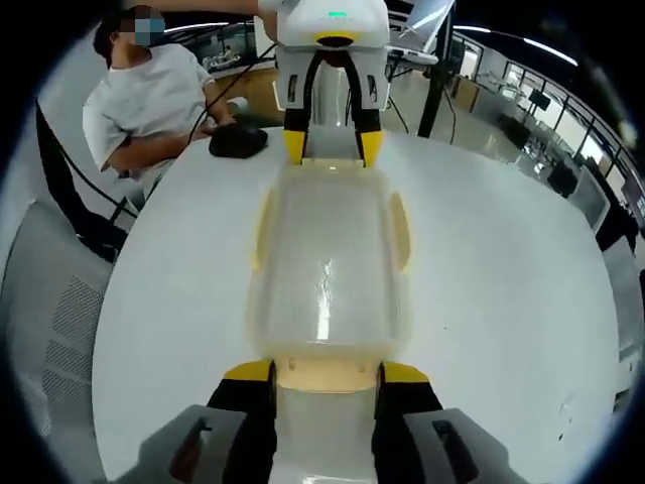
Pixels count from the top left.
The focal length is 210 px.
1. Find the depth of pixel (452,101). Answer in a sentence.
Pixel (452,101) sits 279.8 centimetres from the camera.
2. Estimate the distance from the camera to pixel (251,195). Answer in a sentence.
The distance from the camera to pixel (251,195) is 21.4 centimetres.
3. What's the difference between how far pixel (221,168) is and how far pixel (223,217) is from the camera? Answer in a sentence.
The additional distance from the camera to pixel (221,168), beyond pixel (223,217), is 4.6 centimetres.
4. If I drew a straight line from pixel (225,288) to pixel (223,217), how long would it be? Answer in a sentence.
Pixel (223,217) lies at a distance from pixel (225,288) of about 8.1 centimetres.
5. Find the distance between pixel (225,288) and the camera. Answer in a sentence.
The picture puts pixel (225,288) at a depth of 16.0 centimetres.
6. Which one is more in the foreground, pixel (314,252) or pixel (470,106)? Answer in a sentence.
When pixel (314,252) and pixel (470,106) are compared by distance to the camera, the closer is pixel (314,252).
7. Measure pixel (314,252) to pixel (251,195), straight line. Answer in a sentence.
The straight-line distance between pixel (314,252) and pixel (251,195) is 11.3 centimetres.
